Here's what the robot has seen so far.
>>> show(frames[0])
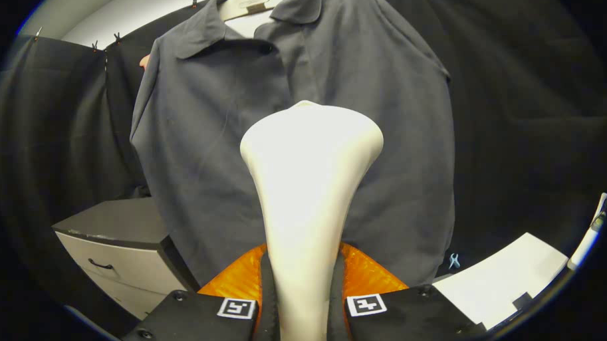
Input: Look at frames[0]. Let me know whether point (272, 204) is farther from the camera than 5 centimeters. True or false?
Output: True
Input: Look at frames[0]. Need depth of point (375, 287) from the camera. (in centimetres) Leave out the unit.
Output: 8.4
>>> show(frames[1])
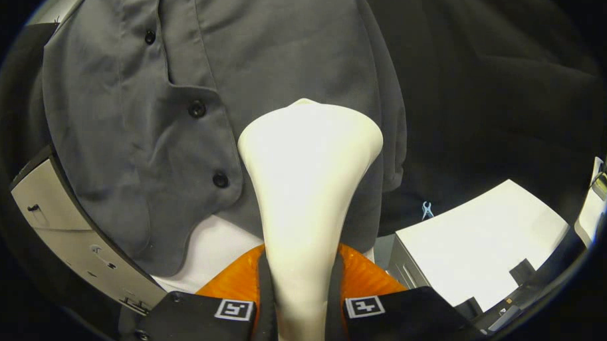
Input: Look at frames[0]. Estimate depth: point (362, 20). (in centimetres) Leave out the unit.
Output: 23.1
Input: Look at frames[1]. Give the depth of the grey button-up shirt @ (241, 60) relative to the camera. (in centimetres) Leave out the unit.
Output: 17.0
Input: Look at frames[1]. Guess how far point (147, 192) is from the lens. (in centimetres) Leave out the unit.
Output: 20.3
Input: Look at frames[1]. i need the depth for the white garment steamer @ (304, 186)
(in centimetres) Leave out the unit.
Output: 11.7
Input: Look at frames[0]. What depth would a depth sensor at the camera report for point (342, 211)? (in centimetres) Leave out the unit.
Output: 12.1
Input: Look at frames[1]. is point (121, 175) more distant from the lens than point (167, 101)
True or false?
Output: True
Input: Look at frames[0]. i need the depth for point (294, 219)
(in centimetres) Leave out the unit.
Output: 11.3
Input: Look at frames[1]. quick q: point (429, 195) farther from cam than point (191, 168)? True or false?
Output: True
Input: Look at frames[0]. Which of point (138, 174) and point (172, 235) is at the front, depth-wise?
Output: point (172, 235)
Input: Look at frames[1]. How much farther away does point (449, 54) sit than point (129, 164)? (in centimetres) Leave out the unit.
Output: 47.6
